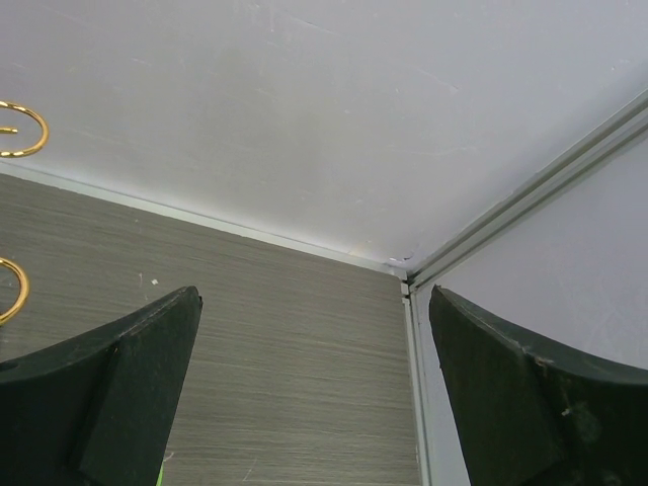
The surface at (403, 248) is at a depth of 68.5 cm.
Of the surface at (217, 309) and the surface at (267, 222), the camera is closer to the surface at (217, 309).
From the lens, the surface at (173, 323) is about 12.4 cm away.
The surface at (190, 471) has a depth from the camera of 43.1 cm.
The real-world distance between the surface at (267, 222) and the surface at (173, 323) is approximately 51.1 cm.
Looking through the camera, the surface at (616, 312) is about 41.6 cm away.
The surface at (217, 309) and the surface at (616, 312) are 46.7 cm apart.
